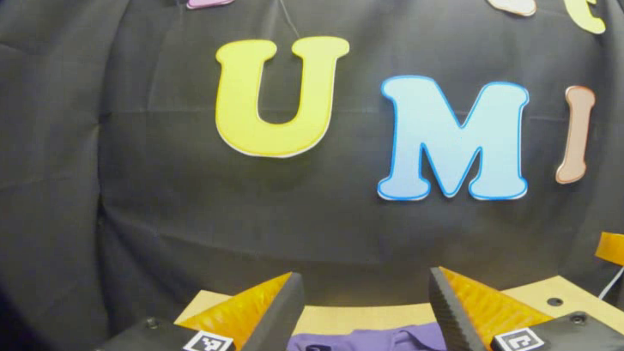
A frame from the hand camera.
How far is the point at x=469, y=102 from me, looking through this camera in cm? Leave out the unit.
57
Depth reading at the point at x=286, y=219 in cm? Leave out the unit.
68
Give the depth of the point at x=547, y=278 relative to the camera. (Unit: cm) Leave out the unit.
61
